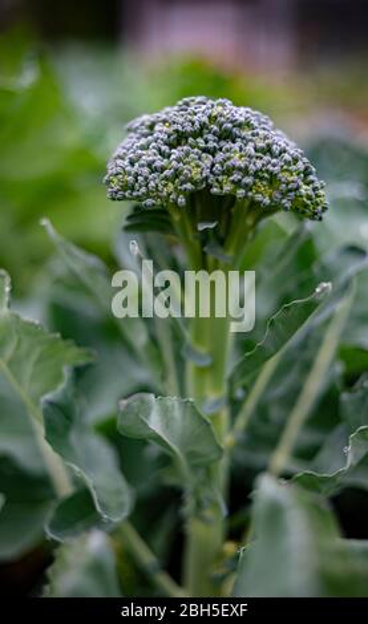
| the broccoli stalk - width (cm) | 9 |
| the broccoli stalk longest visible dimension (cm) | 21 |
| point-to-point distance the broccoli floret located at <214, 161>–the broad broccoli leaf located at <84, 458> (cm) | 16 |
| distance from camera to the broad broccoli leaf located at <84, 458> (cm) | 56 |
